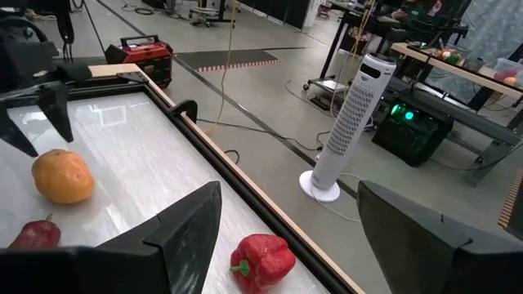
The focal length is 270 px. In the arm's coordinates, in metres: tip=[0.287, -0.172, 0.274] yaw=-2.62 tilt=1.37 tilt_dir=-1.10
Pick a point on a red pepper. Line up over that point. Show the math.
Red pepper: at (262, 257)
Going straight down, the gripper lands: below the image
Gap right in the image: about 0.036 m
Gap up in the image: about 0.126 m
Image right, in the arm's axes = (cos(yaw), sin(yaw)) = (cos(-2.62), sin(-2.62)) = (-0.867, -0.498)
Image up, in the arm's axes = (-sin(yaw), cos(yaw)) = (0.498, -0.867)
Move = gap right * image right + gap up * image up = 0.036 * (-0.867, -0.498) + 0.126 * (0.498, -0.867) = (0.032, -0.127) m
New position = tip + move = (0.287, -0.172) + (0.032, -0.127) = (0.319, -0.299) m
Distance to move = sqrt(0.032^2 + (-0.127)^2) = 0.131 m
Already lined up (within 0.02 m)? 0.131 >= 0.02, so no
